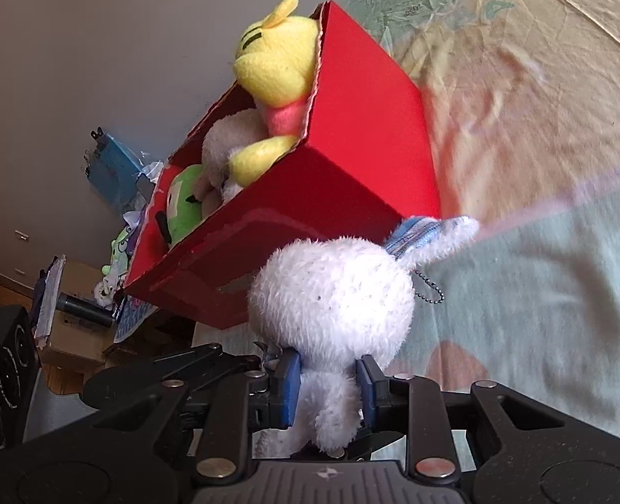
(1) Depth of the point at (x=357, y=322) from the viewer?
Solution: About 13.5 centimetres from the camera.
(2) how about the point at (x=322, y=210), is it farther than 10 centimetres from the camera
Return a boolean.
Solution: True
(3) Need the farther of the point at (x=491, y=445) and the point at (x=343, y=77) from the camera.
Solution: The point at (x=343, y=77), I'd say.
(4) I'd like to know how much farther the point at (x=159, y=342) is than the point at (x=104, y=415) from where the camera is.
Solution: Just about 127.6 centimetres.
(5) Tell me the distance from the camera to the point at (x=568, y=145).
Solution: Its depth is about 19.7 centimetres.
